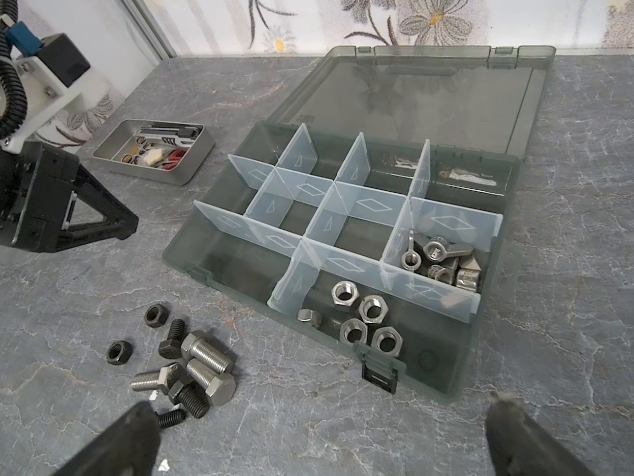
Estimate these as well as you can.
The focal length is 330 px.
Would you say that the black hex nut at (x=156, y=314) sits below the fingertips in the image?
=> no
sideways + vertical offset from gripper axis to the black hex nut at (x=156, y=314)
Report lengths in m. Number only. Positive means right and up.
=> (-0.179, -0.151)
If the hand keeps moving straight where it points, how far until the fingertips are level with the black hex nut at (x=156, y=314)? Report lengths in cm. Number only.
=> 22.8
